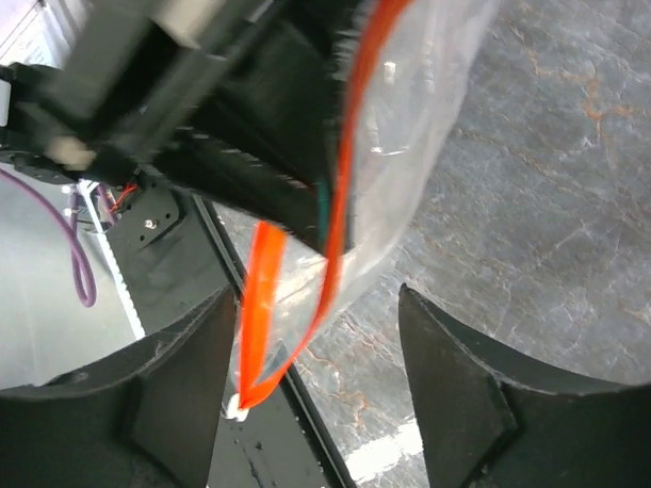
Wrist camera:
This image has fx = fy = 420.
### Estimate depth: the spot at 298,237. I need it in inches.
That's 6.1 in.

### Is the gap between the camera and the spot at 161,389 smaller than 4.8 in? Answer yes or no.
yes

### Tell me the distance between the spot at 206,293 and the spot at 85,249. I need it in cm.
18.3 cm

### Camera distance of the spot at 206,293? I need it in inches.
Roughly 15.9 in.

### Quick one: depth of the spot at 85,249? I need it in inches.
Maybe 18.8 in.

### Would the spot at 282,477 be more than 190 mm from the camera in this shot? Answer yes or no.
yes

